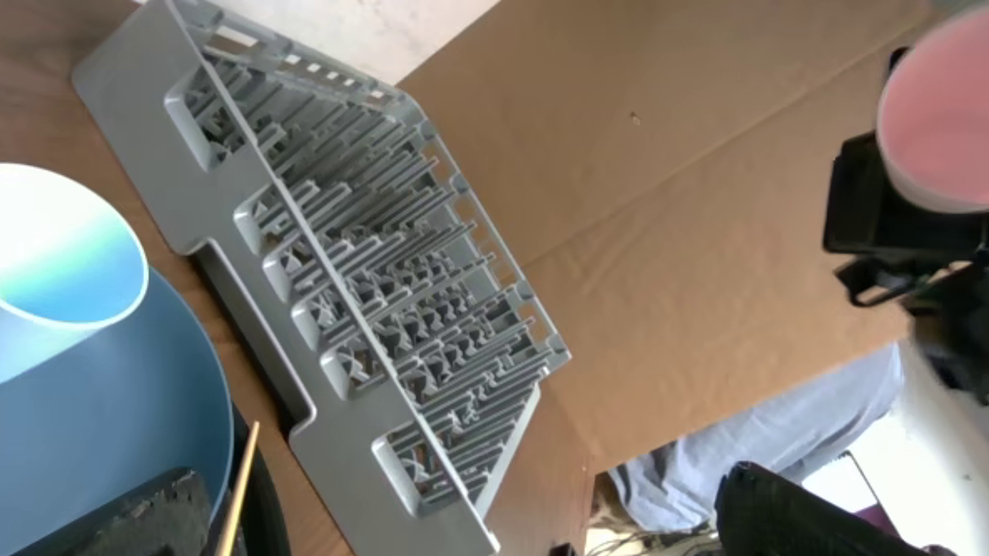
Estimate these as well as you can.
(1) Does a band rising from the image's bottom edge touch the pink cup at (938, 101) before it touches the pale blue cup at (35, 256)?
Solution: no
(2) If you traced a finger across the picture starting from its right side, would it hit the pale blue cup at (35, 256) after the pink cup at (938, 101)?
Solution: yes
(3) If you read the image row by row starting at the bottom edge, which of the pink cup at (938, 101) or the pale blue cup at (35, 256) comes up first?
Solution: the pale blue cup
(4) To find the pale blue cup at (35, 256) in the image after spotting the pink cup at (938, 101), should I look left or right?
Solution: left
